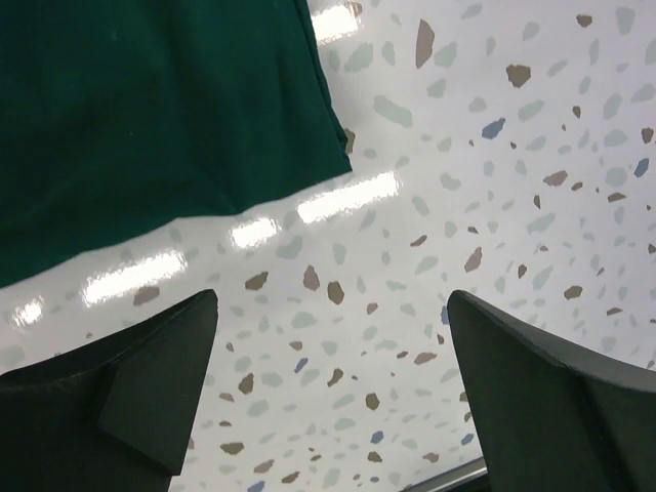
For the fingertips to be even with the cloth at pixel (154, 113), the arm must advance 13.2 cm.
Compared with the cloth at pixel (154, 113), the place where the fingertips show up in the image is lower.
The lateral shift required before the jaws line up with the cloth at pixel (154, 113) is 10.6 cm to the left.
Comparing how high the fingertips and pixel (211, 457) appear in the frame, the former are higher.
